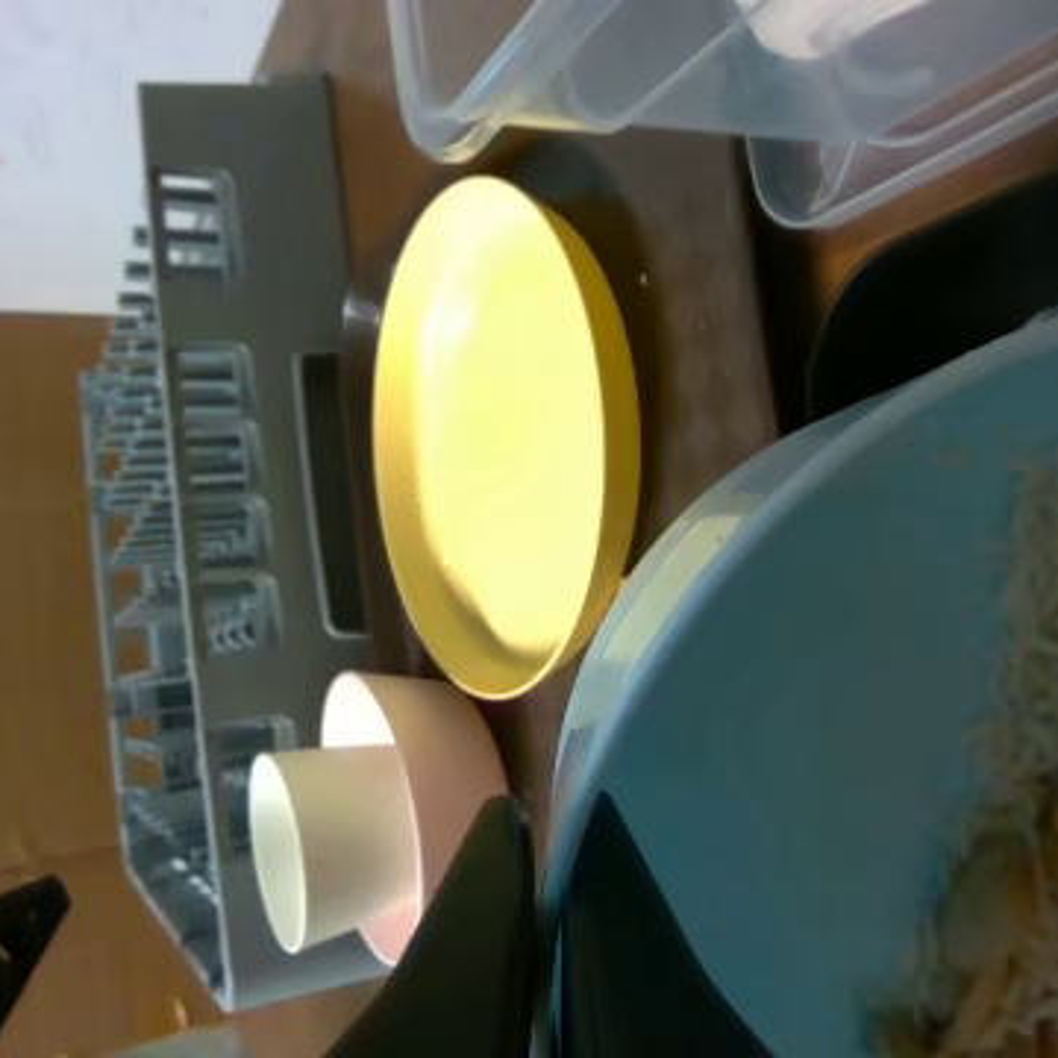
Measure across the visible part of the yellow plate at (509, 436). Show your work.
True size ≈ 17.5 cm
Edges: (506, 183), (506, 695)
Apparent size = 695 - 183 = 512 px
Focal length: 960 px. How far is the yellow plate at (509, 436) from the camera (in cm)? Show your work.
Distance = focal length · true size / apparent size = 960 · 17.5 / 512 = 32.8 cm
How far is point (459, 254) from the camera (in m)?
0.355
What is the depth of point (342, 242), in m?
0.511
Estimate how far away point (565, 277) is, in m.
0.302
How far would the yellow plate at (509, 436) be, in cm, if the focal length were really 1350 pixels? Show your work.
Distance = focal length · true size / apparent size = 1350 · 17.5 / 512 = 46.1 cm
